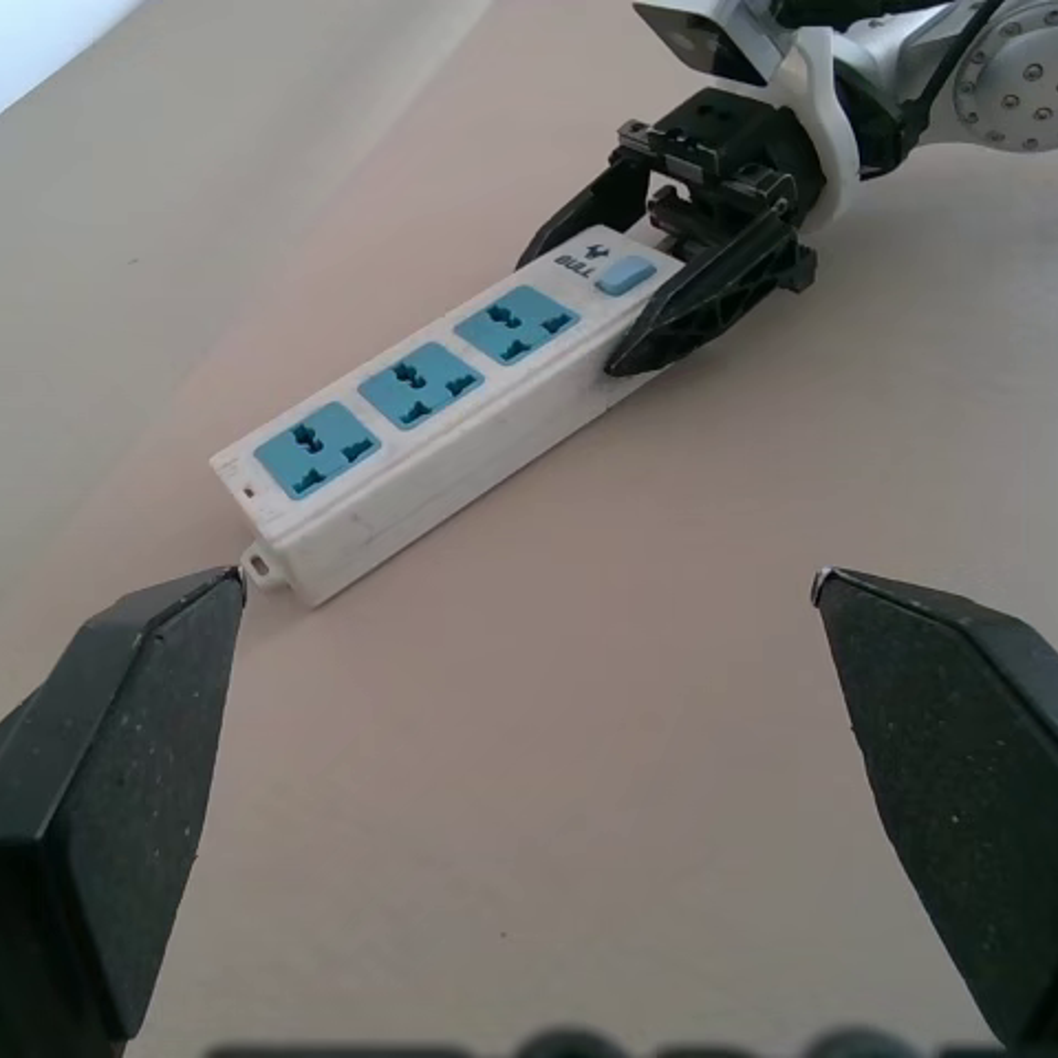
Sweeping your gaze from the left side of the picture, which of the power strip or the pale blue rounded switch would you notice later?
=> the pale blue rounded switch
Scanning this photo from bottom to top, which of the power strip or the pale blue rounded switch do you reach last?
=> the pale blue rounded switch
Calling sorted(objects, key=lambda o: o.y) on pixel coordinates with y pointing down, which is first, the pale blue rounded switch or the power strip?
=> the pale blue rounded switch
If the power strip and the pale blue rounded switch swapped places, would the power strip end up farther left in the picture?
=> no
